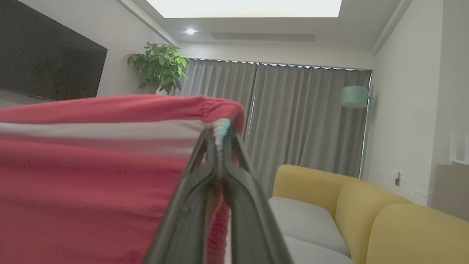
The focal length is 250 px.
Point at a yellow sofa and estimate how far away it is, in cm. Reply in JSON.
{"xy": [399, 236], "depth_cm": 86.5}
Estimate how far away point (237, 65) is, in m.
3.92
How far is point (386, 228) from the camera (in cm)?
100.9
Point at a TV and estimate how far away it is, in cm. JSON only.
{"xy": [30, 49], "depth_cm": 207.1}
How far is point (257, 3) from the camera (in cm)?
290.8
